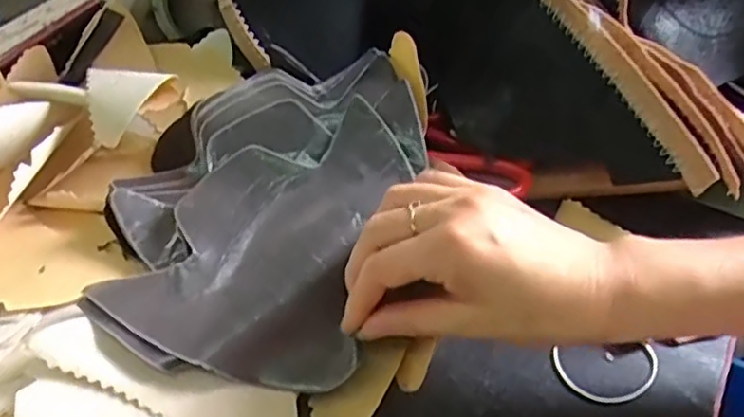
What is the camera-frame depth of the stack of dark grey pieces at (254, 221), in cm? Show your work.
Edge pixels: (272, 69), (274, 389)
Real span across the line of sight: about 19.2 cm
Apparent span = sqrt((274 - 272)^2 + (389 - 69)^2) = 320 px
Focal length: about 660 px
Distance from the camera = focal length * real span / apparent span = 660 * 19.2 / 320 = 39.6 cm
